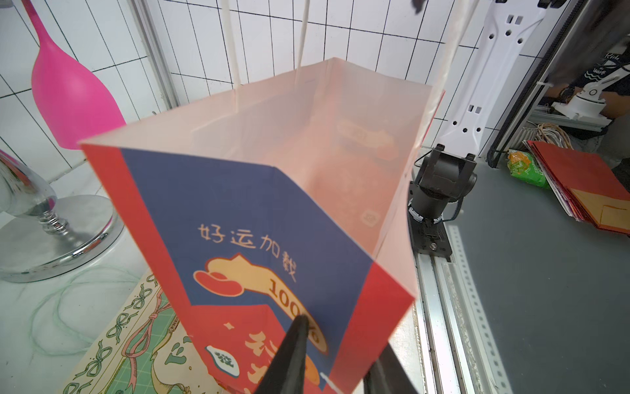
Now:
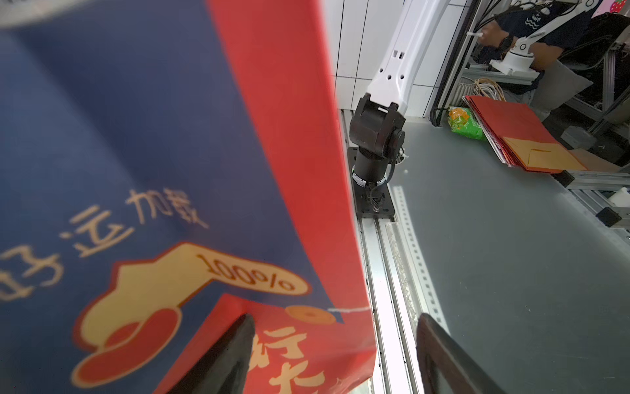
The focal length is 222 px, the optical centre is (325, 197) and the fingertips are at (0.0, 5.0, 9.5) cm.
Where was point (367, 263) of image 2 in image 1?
[423, 300]
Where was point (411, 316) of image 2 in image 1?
[471, 364]
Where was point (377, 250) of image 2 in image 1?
[434, 288]
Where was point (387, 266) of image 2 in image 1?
[444, 307]
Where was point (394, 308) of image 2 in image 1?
[452, 351]
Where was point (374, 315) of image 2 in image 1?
[431, 354]
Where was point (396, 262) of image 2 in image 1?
[453, 305]
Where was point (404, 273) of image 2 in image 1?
[462, 317]
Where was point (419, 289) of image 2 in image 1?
[478, 336]
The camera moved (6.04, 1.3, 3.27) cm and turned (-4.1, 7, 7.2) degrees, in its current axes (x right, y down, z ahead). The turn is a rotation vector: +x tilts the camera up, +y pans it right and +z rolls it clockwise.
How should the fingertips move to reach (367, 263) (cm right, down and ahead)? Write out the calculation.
Same point in image 1: (423, 300)
Lens distortion: small
With the camera's turn undone = (423, 300) rotated by (4.1, -7, -7.2) degrees = (400, 267)
Disparity in x = 400 - 367 = 33 px
Pixels from centre = 400 - 325 = 75 px
Depth = (focal length · move right - pixels from centre · move ahead) / disparity = (222 · 6.04 - 75 · 3.27) / 33 = (1340.88 - 245.25) / 33 = 1095.63 / 33 = 33.2 cm
Right of the camera ≈ 6.2 cm
Down from the camera ≈ 9.3 cm
Offset = (right, down, depth) - fingertips = (6.2, 9.3, 33.2) - (0.0, 5.0, 9.5) = (6.2, 4.3, 23.7) cm
Is that point where the fingertips would close? no
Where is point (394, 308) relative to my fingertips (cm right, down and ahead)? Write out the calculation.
Same point in image 1: (452, 351)
Lens distortion: small
With the camera's turn undone = (452, 351) rotated by (4.1, -7, -7.2) degrees = (429, 307)
Disparity in x = 429 - 394 = 35 px
Pixels from centre = 429 - 325 = 104 px
Depth = (focal length · move right - pixels from centre · move ahead) / disparity = (222 · 6.04 - 104 · 3.27) / 35 = (1340.88 - 340.08) / 35 = 1000.8 / 35 = 28.6 cm
Right of the camera ≈ 8.8 cm
Down from the camera ≈ 13.3 cm
Offset = (right, down, depth) - fingertips = (8.8, 13.3, 28.6) - (0.0, 5.0, 9.5) = (8.8, 8.3, 19.1) cm
Is that point where the fingertips would close? no
